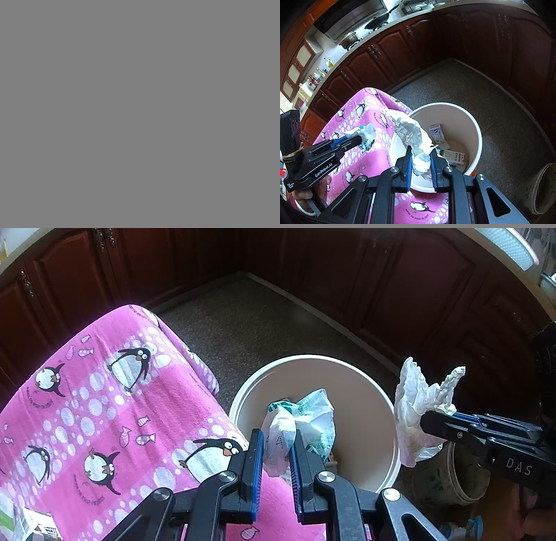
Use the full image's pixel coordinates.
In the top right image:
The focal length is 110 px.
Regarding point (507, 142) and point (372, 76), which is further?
point (372, 76)

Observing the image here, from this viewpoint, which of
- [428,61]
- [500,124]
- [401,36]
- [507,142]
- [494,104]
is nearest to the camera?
[507,142]

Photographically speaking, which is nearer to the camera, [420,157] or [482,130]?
[420,157]

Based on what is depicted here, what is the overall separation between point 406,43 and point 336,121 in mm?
1034

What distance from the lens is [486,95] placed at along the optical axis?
774 millimetres

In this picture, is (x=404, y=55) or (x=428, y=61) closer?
(x=404, y=55)

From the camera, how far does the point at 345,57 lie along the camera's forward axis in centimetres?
75.6

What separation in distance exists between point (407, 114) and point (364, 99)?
0.212 meters

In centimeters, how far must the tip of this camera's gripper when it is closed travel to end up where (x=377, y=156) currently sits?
14.1

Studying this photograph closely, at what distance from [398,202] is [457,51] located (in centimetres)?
135.8

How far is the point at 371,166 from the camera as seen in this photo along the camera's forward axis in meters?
0.207

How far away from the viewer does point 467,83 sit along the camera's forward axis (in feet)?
3.051

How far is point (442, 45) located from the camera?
1.048 meters

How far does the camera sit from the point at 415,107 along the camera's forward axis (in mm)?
1053

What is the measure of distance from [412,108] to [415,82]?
423 millimetres

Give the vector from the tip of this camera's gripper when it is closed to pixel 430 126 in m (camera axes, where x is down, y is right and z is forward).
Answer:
(-0.019, 0.046, 0.294)

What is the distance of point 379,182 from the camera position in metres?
0.061

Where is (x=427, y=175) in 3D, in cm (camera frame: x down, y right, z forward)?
(6.4, 1.0, 11.6)

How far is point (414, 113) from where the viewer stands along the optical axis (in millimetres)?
360

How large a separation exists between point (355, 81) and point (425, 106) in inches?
42.97

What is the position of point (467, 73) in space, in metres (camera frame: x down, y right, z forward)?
(-0.545, 0.535, 1.000)

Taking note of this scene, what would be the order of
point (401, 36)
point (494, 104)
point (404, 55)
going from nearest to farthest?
point (494, 104), point (401, 36), point (404, 55)

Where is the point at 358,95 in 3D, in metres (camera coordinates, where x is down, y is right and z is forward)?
(-0.107, -0.238, 0.358)

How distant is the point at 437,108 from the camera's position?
1.145 ft

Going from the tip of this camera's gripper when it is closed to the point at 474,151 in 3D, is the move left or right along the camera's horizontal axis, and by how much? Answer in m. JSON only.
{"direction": "right", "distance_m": 0.151}

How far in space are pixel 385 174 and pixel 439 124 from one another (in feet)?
1.179

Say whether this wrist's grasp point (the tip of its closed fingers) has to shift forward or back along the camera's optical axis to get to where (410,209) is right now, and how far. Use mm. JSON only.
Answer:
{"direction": "forward", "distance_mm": 41}
